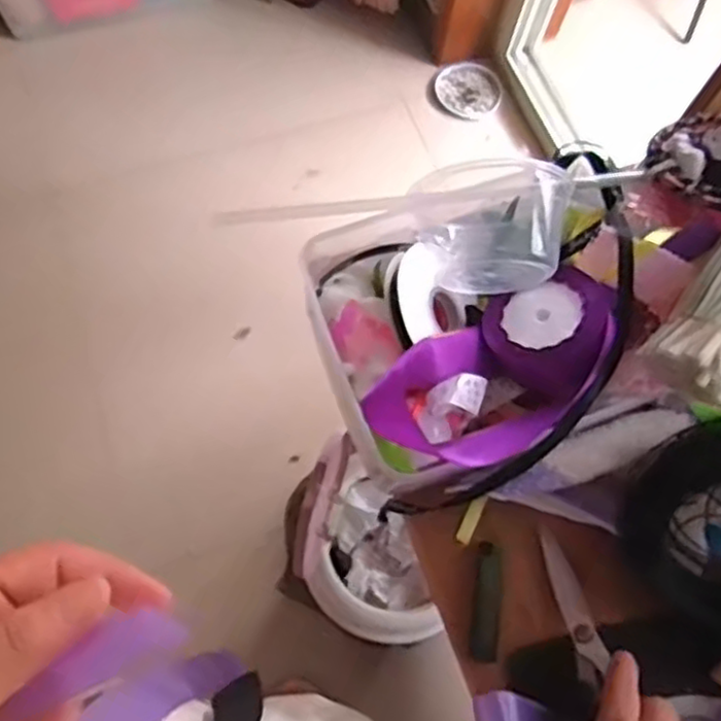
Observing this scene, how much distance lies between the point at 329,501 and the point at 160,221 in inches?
39.83

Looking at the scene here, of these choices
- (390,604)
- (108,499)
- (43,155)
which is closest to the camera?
(390,604)

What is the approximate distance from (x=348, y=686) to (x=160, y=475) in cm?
43.8

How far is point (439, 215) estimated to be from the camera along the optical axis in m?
0.540

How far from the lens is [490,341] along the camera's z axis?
52.7cm

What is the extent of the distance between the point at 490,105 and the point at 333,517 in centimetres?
99.6

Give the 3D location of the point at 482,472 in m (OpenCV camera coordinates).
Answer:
(0.089, 0.082, 0.541)

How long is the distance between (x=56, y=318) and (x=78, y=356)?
0.111 metres

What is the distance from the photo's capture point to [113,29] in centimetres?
158.5

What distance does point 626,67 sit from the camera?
1.853m

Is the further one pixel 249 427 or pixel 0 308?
pixel 0 308

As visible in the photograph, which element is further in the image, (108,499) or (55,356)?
(55,356)

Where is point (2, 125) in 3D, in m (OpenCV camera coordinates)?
(-0.845, -0.556, 1.612)

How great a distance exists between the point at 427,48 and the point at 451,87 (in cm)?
13.8

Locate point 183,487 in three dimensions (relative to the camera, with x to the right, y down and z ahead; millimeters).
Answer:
(-295, 212, 1190)

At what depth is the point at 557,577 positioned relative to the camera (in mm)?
555

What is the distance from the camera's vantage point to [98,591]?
0.244m

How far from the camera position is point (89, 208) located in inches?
67.05

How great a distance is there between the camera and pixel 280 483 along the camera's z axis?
122.6cm

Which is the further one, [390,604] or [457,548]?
[390,604]

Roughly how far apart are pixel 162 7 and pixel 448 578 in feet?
4.964

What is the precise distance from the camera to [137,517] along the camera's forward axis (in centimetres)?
116.7

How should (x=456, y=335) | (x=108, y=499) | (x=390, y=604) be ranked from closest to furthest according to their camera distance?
1. (x=456, y=335)
2. (x=390, y=604)
3. (x=108, y=499)
